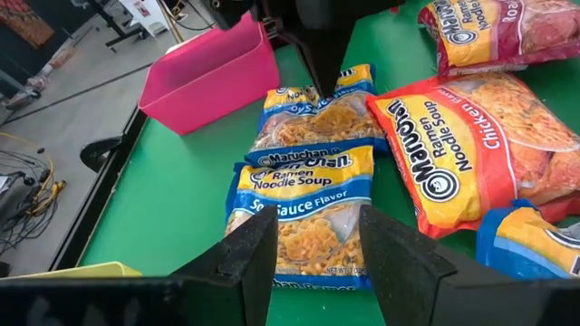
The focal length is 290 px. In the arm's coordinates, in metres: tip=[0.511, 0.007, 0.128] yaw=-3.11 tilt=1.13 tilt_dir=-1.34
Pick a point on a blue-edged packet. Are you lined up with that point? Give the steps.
Blue-edged packet: pixel (304, 213)
Where the gripper would land if lowered vertically: (380, 309)
Gap right in the picture ≈ -0.039 m
Gap up in the picture ≈ 0.064 m
Picture right, in the arm's axes = (cos(yaw), sin(yaw)) = (cos(-3.11), sin(-3.11)) = (-1.000, -0.032)
Picture up, in the arm's axes = (-sin(yaw), cos(yaw)) = (0.032, -1.000)
Move = gap right × picture right + gap up × picture up = -0.039 × (-1.000, -0.032) + 0.064 × (0.032, -1.000) = (0.041, -0.063) m
Target = tip + move = (0.511, 0.007) + (0.041, -0.063) = (0.552, -0.056) m
Distance to move = √(0.041² + (-0.063)²) = 0.075 m
Lined up (within 0.02 m)? 0.075 ≥ 0.02, so no
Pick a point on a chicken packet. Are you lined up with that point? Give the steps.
Chicken packet: pixel (479, 144)
Where the gripper would land if lowered vertically: (380, 309)
Gap right in the picture ≈ 0.092 m
Gap up in the picture ≈ 0.086 m
Picture right, in the arm's axes = (cos(yaw), sin(yaw)) = (cos(-3.11), sin(-3.11)) = (-1.000, -0.032)
Picture up, in the arm's axes = (-sin(yaw), cos(yaw)) = (0.032, -1.000)
Move = gap right × picture right + gap up × picture up = 0.092 × (-1.000, -0.032) + 0.086 × (0.032, -1.000) = (-0.089, -0.089) m
Target = tip + move = (0.511, 0.007) + (-0.089, -0.089) = (0.422, -0.082) m
Distance to move = √((-0.089)² + (-0.089)²) = 0.126 m
Lined up (within 0.02 m)? 0.126 ≥ 0.02, so no
